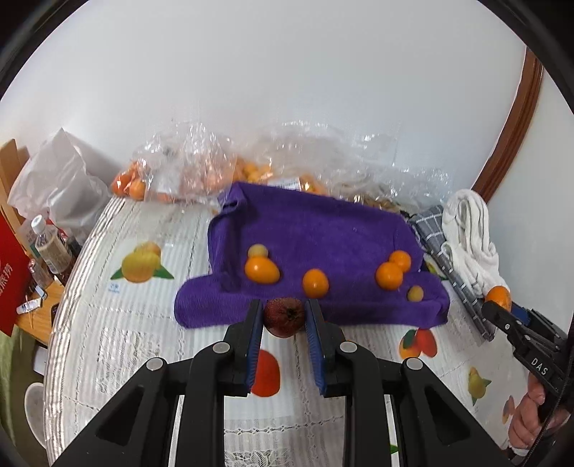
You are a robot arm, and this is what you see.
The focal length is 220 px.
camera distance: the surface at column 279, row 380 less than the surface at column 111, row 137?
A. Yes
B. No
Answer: A
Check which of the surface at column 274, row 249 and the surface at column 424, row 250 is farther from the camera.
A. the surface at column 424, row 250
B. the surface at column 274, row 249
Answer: A
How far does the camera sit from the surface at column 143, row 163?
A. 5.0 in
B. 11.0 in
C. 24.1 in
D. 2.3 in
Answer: B
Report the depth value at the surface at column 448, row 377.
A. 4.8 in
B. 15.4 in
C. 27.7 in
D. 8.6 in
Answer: D
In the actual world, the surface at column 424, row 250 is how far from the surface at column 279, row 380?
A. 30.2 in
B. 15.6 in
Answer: B
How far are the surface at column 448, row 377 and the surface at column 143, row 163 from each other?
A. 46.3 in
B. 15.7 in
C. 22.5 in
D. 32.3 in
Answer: C
